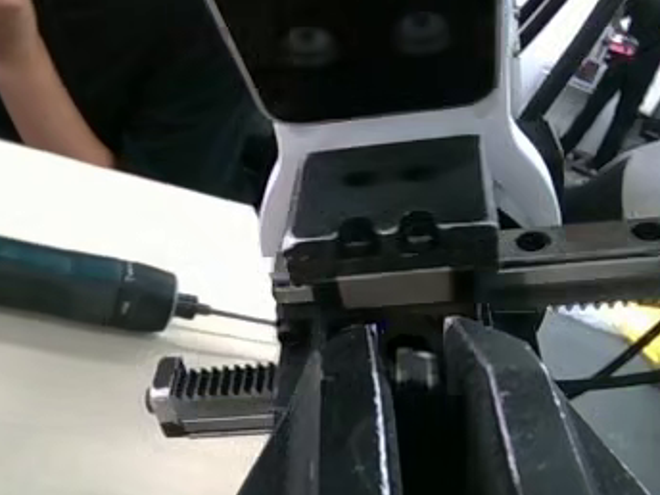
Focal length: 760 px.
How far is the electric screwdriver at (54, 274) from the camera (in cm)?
40.4
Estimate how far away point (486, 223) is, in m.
0.122
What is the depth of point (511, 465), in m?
0.064
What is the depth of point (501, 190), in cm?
15.6
